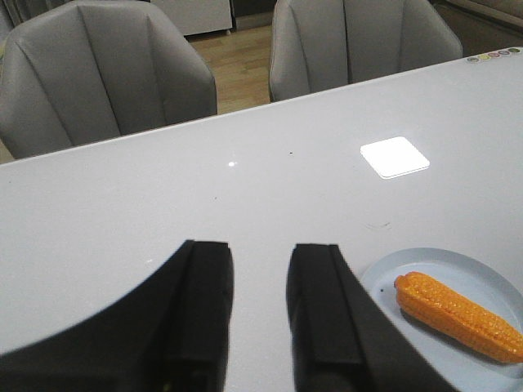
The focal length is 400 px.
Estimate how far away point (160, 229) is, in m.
0.591
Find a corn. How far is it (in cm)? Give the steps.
Position in the image: (423, 297)
Edge pixels: (450, 335), (470, 301)
Size in the image = √((470 − 450)² + (335 − 301)²) = 39 px
Actual size ≈ 4.1 cm
Depth = focal length × actual size ÷ size in the image = 400 × 4.1 ÷ 39 = 42.1 cm
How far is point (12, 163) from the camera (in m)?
0.755
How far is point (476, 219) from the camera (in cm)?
55.8
